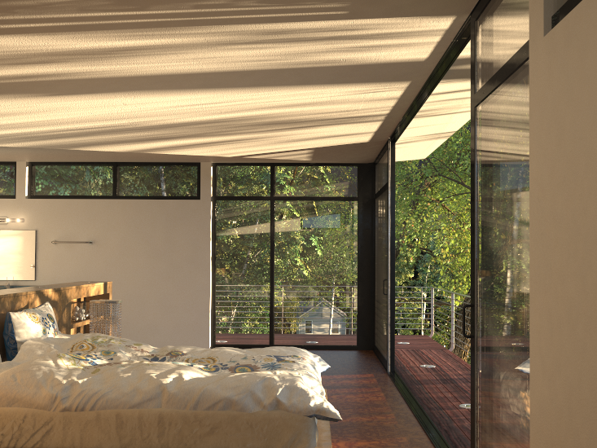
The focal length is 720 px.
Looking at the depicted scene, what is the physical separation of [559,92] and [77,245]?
8.21 m

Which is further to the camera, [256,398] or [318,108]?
[318,108]

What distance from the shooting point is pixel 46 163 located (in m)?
9.68

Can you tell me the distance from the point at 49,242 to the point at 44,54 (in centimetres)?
663

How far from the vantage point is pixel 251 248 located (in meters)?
9.61

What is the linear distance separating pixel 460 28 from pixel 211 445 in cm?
256

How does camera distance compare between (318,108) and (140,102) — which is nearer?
(140,102)

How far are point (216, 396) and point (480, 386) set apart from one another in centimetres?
130

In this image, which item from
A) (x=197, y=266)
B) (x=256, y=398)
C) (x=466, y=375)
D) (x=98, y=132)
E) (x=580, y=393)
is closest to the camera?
(x=580, y=393)

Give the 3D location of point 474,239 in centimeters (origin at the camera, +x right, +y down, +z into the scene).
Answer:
(87, 8, 357)

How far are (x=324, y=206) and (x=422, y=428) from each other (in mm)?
4819

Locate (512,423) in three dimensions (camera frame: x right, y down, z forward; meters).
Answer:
(0.86, 0.80, 2.88)

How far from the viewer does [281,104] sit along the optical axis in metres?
5.19

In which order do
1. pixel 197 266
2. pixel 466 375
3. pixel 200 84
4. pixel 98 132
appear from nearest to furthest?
pixel 200 84 < pixel 98 132 < pixel 466 375 < pixel 197 266

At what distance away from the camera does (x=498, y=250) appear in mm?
3121

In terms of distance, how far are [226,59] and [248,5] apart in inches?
30.2

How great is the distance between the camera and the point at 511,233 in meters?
2.92

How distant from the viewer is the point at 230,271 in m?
9.60

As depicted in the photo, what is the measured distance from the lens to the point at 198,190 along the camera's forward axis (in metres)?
9.62

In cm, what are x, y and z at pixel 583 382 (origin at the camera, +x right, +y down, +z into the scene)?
(81, 45, 204)

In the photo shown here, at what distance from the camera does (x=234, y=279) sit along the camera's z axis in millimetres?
9590

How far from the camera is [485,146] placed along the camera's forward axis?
11.1 ft

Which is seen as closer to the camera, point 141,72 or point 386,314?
point 141,72
